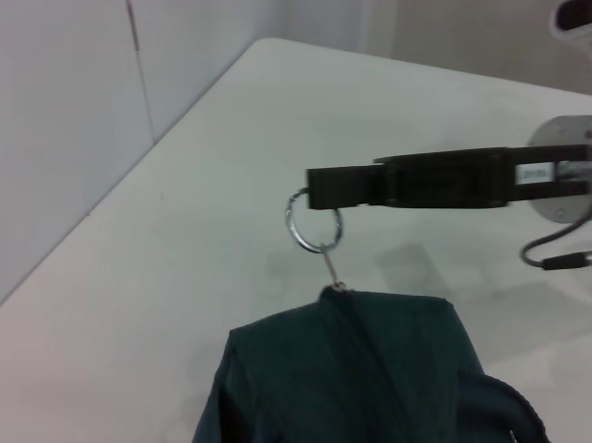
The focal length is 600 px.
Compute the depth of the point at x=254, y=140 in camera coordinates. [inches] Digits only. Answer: 24.0
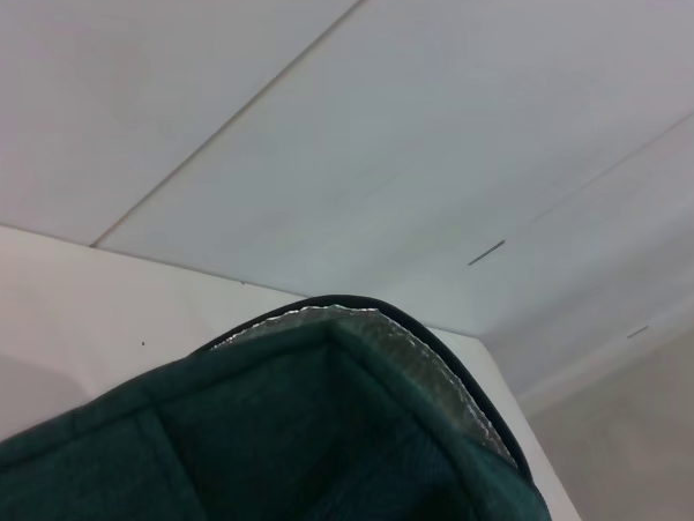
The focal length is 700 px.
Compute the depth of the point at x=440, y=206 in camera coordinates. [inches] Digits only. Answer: 22.4
